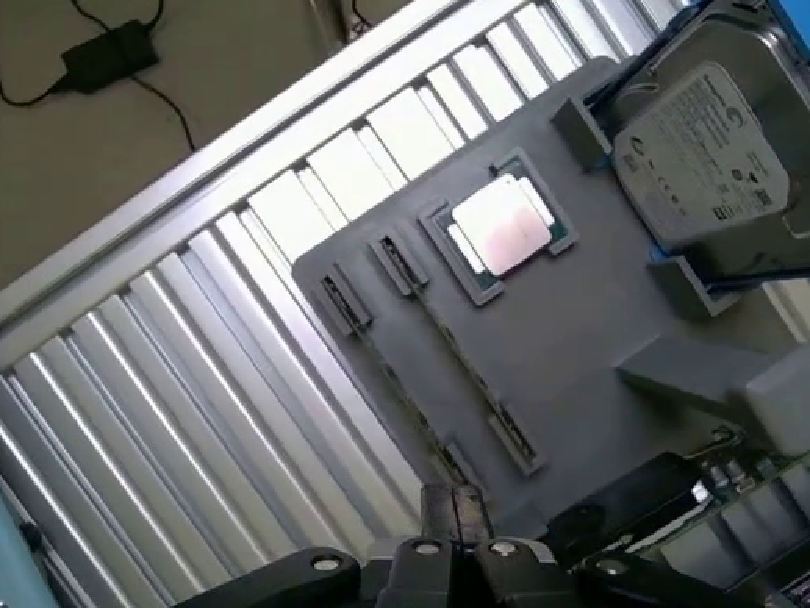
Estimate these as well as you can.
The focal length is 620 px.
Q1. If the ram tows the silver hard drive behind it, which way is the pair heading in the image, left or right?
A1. left

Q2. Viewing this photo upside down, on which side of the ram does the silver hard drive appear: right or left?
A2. left

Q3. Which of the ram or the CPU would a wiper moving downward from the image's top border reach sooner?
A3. the CPU

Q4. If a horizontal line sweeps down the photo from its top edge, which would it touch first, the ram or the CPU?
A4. the CPU

